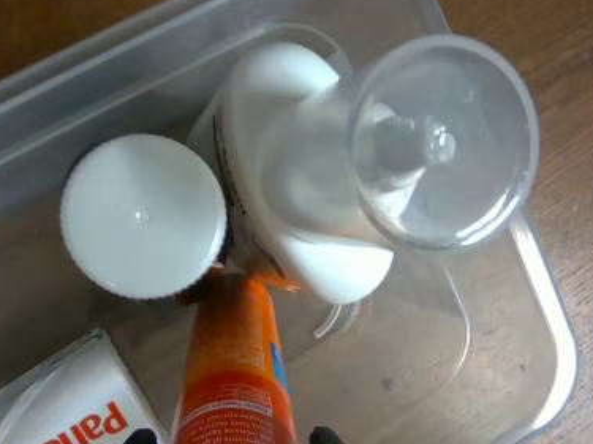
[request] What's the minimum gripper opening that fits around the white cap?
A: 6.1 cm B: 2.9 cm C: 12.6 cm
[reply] B
